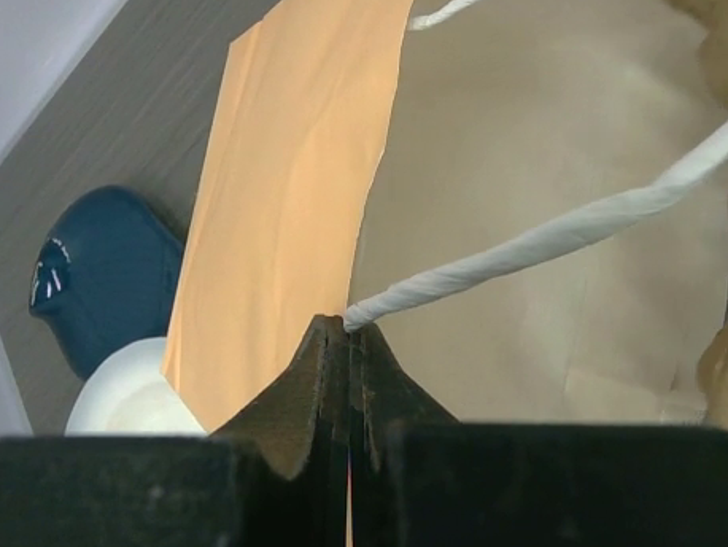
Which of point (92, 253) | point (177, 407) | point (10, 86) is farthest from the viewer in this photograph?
point (10, 86)

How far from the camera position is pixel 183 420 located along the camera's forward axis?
1.511 ft

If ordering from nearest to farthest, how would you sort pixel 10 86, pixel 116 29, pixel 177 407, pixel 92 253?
pixel 177 407, pixel 92 253, pixel 116 29, pixel 10 86

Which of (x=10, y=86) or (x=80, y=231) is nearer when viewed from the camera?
(x=80, y=231)

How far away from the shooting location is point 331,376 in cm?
10.6

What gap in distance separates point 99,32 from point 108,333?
30.5cm

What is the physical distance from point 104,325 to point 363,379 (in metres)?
0.46

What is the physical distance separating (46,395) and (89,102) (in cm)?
27.8

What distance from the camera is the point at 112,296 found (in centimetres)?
51.1

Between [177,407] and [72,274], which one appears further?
[72,274]

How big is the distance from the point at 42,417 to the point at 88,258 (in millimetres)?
164

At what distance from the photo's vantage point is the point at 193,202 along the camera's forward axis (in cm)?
51.0

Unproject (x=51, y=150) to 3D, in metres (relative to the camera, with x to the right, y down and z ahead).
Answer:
(-0.310, -0.123, 0.612)

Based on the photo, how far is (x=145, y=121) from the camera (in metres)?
0.55

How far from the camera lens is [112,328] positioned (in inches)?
19.97

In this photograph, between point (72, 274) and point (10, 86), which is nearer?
point (72, 274)

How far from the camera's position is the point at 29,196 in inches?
24.47

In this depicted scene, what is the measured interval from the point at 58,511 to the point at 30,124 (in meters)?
0.71

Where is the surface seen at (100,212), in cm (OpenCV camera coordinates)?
(-21.9, -5.1, 51.6)

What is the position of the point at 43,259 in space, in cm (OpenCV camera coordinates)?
(-27.8, -1.2, 53.8)

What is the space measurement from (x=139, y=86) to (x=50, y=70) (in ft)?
0.47

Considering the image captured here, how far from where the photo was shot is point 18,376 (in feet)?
1.95

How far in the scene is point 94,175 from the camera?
57.5 cm
